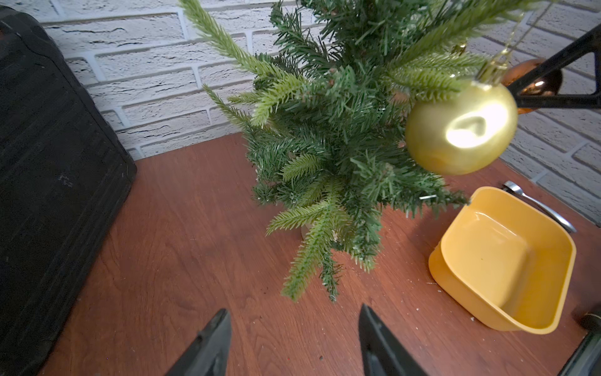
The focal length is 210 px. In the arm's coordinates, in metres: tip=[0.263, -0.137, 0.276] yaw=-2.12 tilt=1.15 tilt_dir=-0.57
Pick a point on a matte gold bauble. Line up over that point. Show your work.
Matte gold bauble: at (460, 126)
Spot straight below the gripper: (288, 355)
Error right in the picture ≈ 0.092 m
Error up in the picture ≈ 0.082 m
Picture right, in the arm's axes = (cos(yaw), sin(yaw)) = (cos(-2.12), sin(-2.12)) = (-0.522, -0.853)
Picture up, in the arm's axes = (-sin(yaw), cos(yaw)) = (0.853, -0.522)
Move = error right · picture right + error up · picture up = 0.092 · (-0.522, -0.853) + 0.082 · (0.853, -0.522) = (0.022, -0.121) m
Target = tip + move = (0.263, -0.137) + (0.022, -0.121) = (0.285, -0.258) m
Distance to move = √(0.022² + (-0.121)²) = 0.123 m
Already lined up (within 0.02 m)? 0.123 ≥ 0.02, so no
